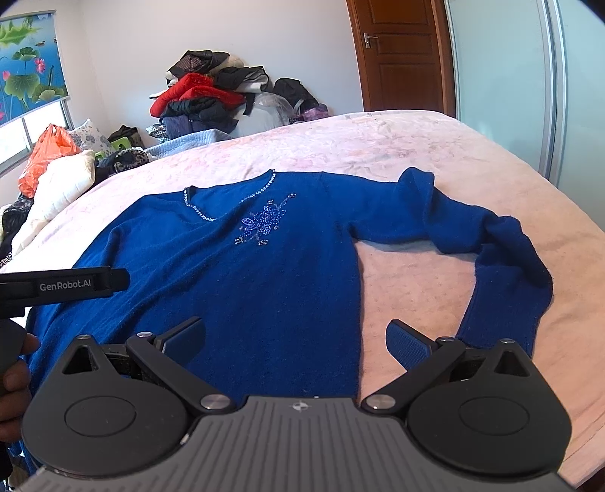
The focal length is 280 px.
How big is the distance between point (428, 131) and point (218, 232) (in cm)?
50.9

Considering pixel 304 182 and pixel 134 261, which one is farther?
pixel 304 182

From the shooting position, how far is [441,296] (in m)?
0.21

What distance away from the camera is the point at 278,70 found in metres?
2.02

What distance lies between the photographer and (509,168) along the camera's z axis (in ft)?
1.16

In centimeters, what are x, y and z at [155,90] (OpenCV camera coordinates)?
(-139.9, -157.1, 211.4)

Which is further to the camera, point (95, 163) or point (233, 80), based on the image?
point (233, 80)

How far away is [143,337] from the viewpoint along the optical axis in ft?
0.28

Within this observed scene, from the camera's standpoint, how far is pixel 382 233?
10.78 inches

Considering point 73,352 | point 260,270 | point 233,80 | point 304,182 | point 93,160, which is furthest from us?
point 233,80

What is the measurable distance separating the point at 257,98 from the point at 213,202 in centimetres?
176.3

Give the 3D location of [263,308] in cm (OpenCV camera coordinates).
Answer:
(-3.1, 4.7, 23.4)

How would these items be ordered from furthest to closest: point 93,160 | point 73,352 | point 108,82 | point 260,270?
1. point 108,82
2. point 93,160
3. point 260,270
4. point 73,352

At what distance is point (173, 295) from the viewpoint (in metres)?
0.26

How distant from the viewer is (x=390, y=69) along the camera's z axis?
6.328ft

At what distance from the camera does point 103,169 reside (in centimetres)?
85.1

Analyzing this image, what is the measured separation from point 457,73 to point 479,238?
4.367 feet

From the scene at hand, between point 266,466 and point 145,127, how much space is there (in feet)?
10.26

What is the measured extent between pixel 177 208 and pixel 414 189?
0.37m

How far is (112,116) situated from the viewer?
223.8 centimetres

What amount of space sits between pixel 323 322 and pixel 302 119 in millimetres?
2106

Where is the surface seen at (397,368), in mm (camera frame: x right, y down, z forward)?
(65, 77, 168)
